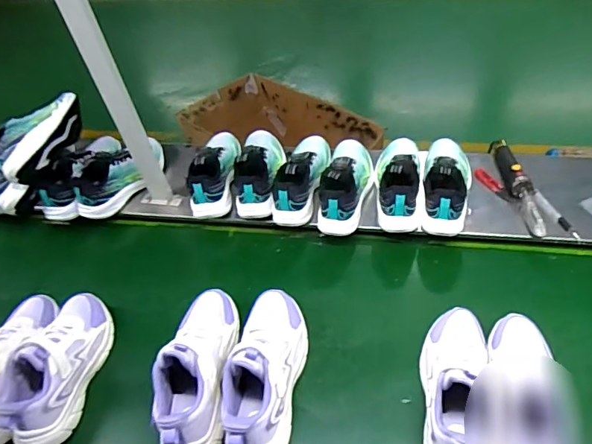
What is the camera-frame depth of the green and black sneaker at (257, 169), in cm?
94.6
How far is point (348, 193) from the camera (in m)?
0.860
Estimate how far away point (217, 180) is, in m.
0.917
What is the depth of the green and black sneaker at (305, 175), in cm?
92.4
